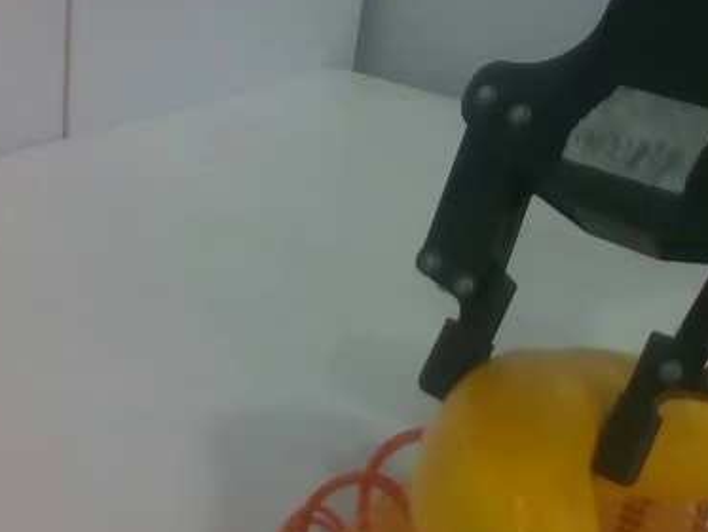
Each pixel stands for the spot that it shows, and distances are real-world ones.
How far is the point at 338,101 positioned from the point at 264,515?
0.561 meters

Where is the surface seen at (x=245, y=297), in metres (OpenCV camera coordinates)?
(-0.051, 0.015, 0.546)

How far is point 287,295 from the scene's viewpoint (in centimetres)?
55.5

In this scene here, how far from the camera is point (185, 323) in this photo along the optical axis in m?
0.513

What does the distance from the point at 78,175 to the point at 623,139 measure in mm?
458

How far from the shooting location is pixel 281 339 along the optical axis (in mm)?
512

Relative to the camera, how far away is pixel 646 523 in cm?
36.3

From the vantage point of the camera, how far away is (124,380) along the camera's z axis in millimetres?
459

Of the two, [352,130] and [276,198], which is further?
[352,130]

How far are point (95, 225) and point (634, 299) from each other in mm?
285

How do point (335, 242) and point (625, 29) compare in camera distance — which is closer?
point (625, 29)

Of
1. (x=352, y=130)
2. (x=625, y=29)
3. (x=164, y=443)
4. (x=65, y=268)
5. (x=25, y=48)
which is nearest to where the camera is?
(x=625, y=29)

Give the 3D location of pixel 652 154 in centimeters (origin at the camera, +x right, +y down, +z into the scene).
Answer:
(6.8, -2.5, 26.2)

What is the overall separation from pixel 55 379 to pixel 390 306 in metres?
0.171

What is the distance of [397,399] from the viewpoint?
1.556 ft

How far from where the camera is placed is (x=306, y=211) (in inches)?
26.15

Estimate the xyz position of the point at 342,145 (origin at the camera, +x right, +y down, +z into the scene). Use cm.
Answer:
(-0.8, -8.3, 79.9)

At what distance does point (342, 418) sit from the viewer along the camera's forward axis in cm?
45.5

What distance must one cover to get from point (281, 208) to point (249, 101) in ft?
0.736

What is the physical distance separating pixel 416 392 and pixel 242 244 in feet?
0.538

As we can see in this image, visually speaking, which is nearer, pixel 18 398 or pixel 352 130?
pixel 18 398

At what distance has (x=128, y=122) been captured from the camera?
769 millimetres

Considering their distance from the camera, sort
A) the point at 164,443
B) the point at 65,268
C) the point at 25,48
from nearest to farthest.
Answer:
the point at 164,443 < the point at 65,268 < the point at 25,48
